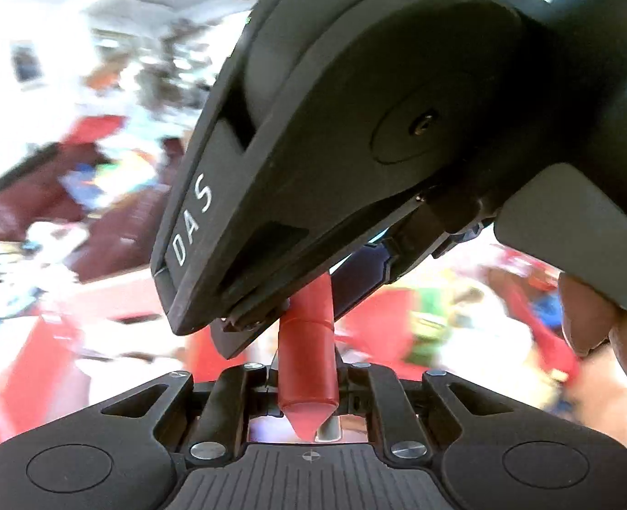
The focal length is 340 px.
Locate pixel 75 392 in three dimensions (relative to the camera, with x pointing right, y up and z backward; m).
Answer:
(-0.323, -0.183, -0.355)

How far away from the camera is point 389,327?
0.326 meters

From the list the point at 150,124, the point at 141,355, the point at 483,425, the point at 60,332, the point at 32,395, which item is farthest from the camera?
the point at 150,124

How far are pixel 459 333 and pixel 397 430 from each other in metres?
0.299

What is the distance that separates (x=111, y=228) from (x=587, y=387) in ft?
5.655

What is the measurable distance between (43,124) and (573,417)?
2.778 m

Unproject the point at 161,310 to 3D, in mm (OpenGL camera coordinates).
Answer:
(-187, -67, -392)

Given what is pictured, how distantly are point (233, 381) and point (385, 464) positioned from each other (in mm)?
49

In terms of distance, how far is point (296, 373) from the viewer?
0.093 meters

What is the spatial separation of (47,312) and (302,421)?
42.8 centimetres

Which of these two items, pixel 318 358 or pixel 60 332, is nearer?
pixel 318 358

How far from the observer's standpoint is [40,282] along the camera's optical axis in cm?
101.9

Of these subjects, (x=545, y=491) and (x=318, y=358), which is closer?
(x=545, y=491)

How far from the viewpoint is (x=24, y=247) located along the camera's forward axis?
3.910 ft

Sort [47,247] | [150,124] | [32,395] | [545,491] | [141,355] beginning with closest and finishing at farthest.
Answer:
1. [545,491]
2. [32,395]
3. [141,355]
4. [47,247]
5. [150,124]

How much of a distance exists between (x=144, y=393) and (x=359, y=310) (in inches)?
11.77

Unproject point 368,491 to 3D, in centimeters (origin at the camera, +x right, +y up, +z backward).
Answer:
(0.9, -4.0, -4.7)

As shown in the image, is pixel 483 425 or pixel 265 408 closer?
pixel 483 425

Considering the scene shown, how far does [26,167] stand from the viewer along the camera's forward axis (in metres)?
1.436

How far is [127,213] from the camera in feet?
5.120

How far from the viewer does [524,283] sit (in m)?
0.410

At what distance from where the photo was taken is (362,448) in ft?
0.199

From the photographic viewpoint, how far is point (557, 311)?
14.03 inches
